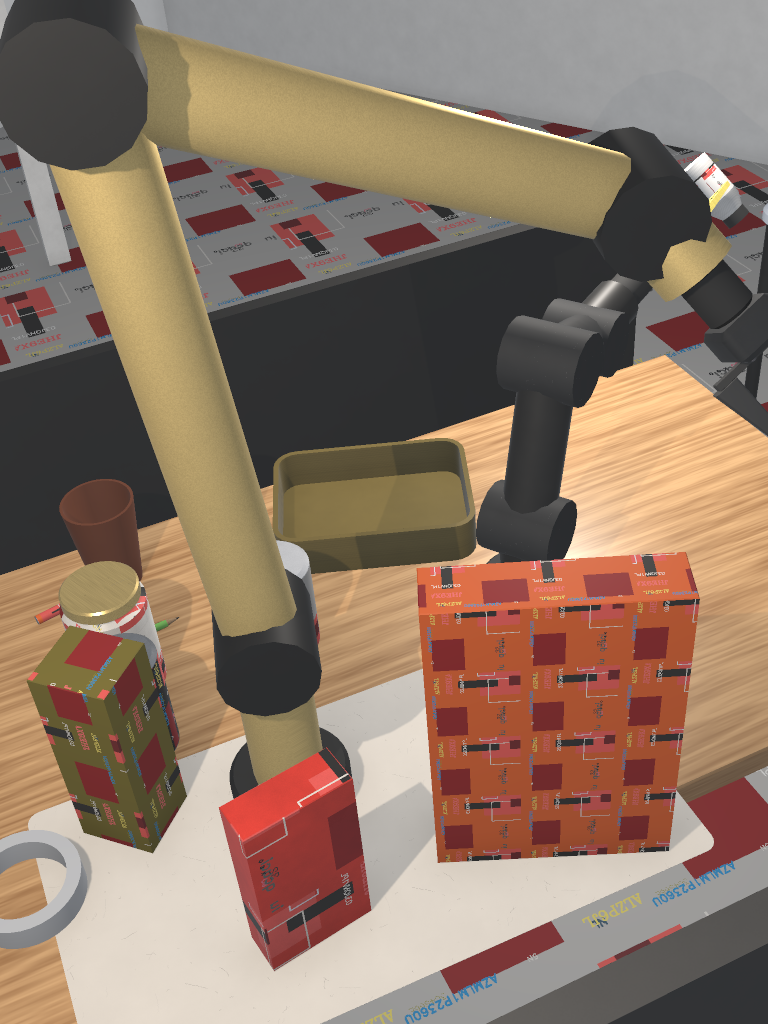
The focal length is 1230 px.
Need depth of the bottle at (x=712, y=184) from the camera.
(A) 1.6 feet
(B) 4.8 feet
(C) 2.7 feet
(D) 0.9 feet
(B) 4.8 feet
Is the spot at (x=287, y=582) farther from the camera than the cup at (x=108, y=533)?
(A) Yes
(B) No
(B) No
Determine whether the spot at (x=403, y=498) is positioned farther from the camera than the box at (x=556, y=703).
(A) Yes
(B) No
(A) Yes
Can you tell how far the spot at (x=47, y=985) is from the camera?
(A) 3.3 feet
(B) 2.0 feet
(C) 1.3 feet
(A) 3.3 feet
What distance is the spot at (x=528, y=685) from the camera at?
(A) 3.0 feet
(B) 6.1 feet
(A) 3.0 feet
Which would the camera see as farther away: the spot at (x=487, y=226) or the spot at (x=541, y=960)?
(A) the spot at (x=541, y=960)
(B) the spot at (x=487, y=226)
(B) the spot at (x=487, y=226)
